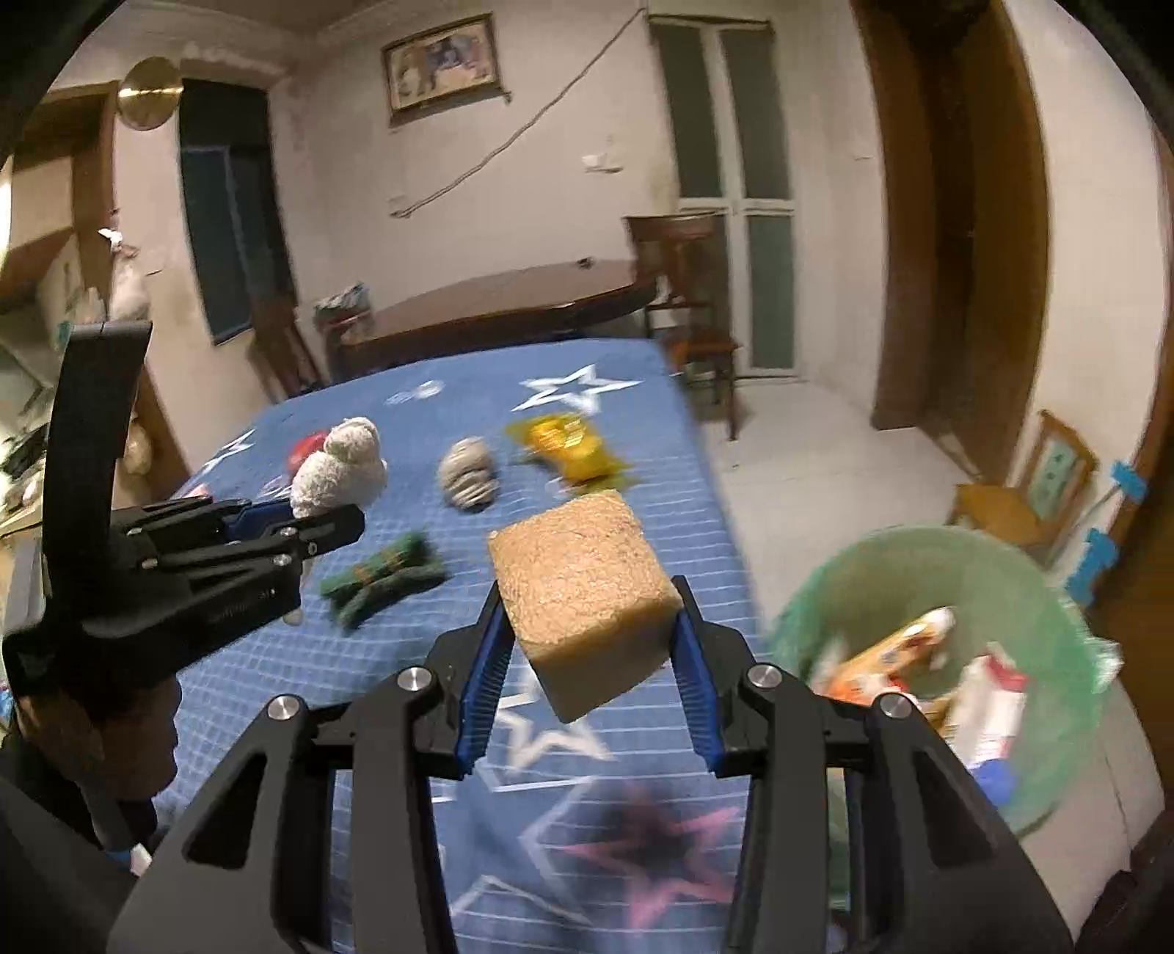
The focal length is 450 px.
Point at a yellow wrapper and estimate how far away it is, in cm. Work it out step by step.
Pixel: (572, 445)
Edge pixels: (554, 469), (597, 430)
Size in the image = √((597 - 554)² + (469 - 430)²) = 58 px
Physical size ≈ 4.8 cm
Distance from the camera = focal length · physical size / size in the image = 450 · 4.8 / 58 = 37.2 cm
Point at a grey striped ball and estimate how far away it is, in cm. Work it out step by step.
Pixel: (468, 470)
Edge pixels: (439, 487), (495, 465)
Size in the image = √((495 - 439)² + (487 - 465)²) = 60 px
Physical size ≈ 5.1 cm
Distance from the camera = focal length · physical size / size in the image = 450 · 5.1 / 60 = 38.2 cm
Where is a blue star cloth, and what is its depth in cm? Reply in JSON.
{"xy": [491, 829], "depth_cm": 15.1}
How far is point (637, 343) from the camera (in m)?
0.664
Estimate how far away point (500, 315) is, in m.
1.020
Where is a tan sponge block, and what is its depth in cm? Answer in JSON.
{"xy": [581, 586], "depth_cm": 10.3}
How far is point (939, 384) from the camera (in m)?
1.605
